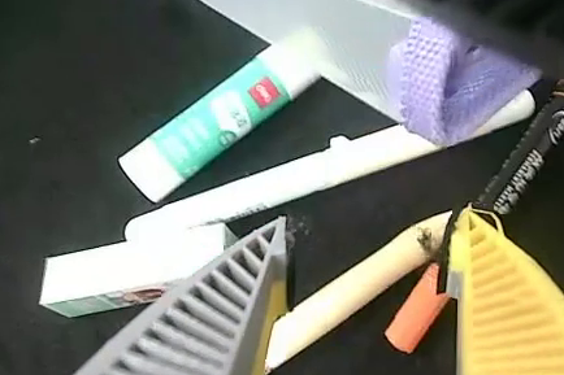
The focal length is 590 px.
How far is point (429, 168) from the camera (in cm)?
21.6
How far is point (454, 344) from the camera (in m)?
0.18
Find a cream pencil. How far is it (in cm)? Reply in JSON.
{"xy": [356, 284], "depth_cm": 18.9}
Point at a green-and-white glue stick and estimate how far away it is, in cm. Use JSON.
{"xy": [218, 114], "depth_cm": 23.0}
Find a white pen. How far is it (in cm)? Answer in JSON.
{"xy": [330, 170], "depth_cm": 21.4}
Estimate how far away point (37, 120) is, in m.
0.27
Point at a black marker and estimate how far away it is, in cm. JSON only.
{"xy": [532, 160], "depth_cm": 20.2}
